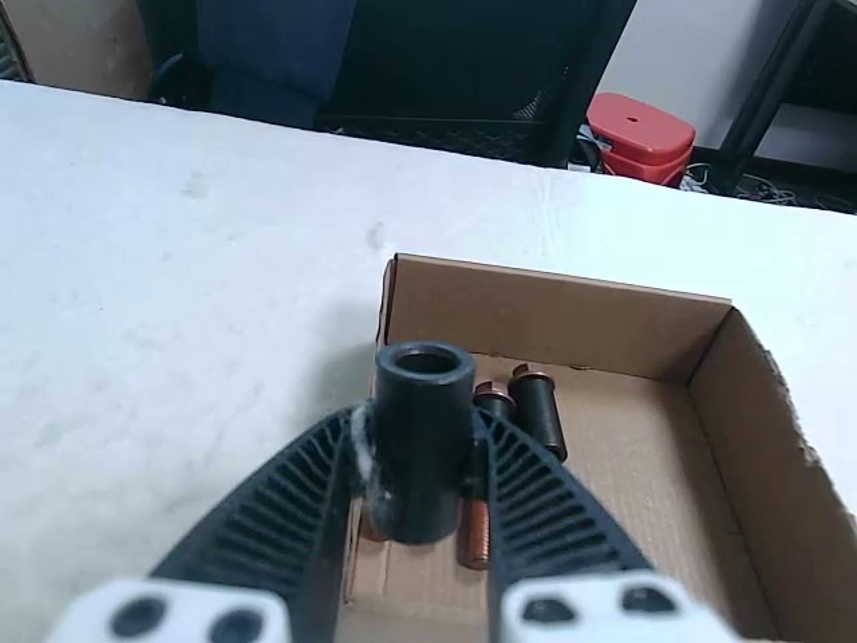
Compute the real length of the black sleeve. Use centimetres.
4.1
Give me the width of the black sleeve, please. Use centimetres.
2.4
